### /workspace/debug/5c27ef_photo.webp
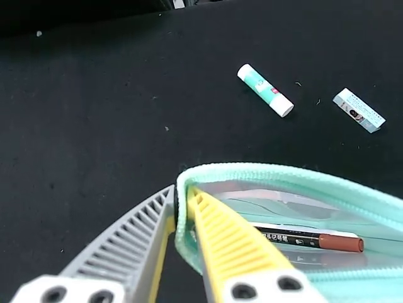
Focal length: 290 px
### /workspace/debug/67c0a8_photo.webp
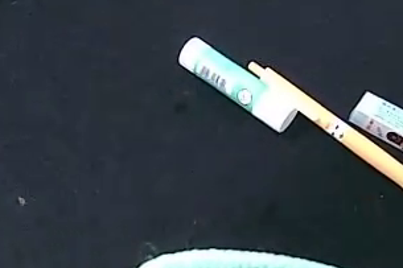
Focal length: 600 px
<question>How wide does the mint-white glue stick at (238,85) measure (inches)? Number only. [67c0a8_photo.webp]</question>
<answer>0.6</answer>
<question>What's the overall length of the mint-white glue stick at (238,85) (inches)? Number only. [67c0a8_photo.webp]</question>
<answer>2.6</answer>
